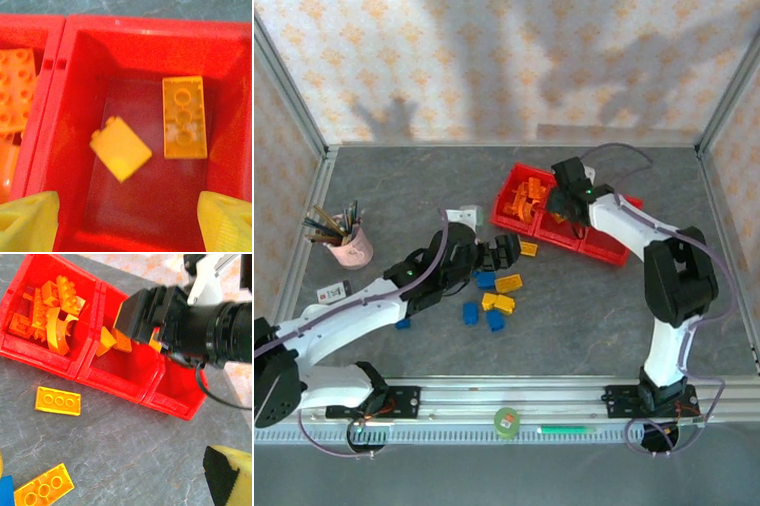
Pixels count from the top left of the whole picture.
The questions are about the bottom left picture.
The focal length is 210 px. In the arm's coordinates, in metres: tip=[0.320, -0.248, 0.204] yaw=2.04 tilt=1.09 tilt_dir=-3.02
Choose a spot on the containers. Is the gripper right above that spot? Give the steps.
Containers: pixel (33, 354)
Going straight down, the gripper lands at: (14, 483)
Error right in the image: about -0.013 m (as if seen from straight overhead; perspective puts the point's pixel right of the landing spot)
Error up in the image: about 0.152 m
Image right, in the arm's axes = (cos(yaw), sin(yaw)) = (cos(2.04), sin(2.04)) = (-0.452, 0.892)
Image up, in the arm's axes = (-sin(yaw), cos(yaw)) = (-0.892, -0.452)
Move = error right * image right + error up * image up = -0.013 * (-0.452, 0.892) + 0.152 * (-0.892, -0.452) = (-0.130, -0.080) m
Goal = tip + move = (0.320, -0.248) + (-0.130, -0.080) = (0.190, -0.328) m
Distance to move = sqrt((-0.130)^2 + (-0.080)^2) = 0.153 m
Lined up (within 0.02 m)? 0.153 >= 0.02, so no
